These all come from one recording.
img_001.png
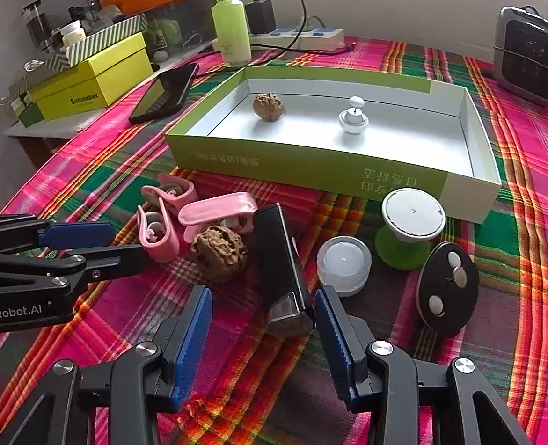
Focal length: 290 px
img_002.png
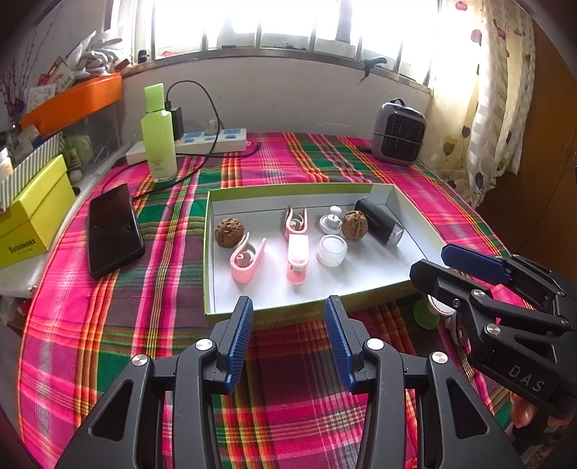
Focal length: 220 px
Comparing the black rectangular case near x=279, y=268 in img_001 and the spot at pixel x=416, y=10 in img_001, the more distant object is the spot at pixel x=416, y=10 in img_001.
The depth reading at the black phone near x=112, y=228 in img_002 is 21 centimetres.
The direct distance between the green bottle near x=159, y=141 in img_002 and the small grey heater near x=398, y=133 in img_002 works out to 44 centimetres.
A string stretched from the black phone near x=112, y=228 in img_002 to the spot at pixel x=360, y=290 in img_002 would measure 28 centimetres.
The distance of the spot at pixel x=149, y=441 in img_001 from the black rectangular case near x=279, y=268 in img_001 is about 9 centimetres.
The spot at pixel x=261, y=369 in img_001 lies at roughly 12 centimetres from the camera.
